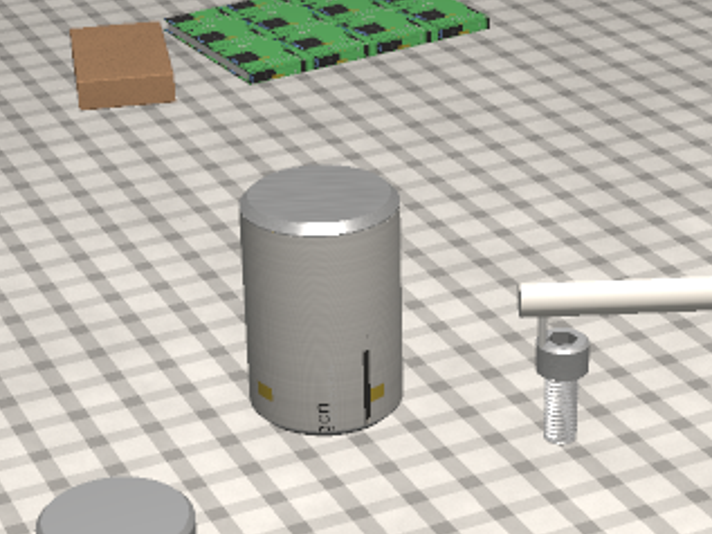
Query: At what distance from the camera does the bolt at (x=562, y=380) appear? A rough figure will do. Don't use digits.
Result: six hundred ninety-eight millimetres
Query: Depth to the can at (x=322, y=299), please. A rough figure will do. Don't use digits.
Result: nine hundred seven millimetres
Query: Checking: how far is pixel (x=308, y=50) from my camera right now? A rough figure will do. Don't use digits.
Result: one thousand three hundred eighty-six millimetres
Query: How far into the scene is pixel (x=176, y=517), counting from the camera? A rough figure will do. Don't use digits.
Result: six hundred ninety millimetres
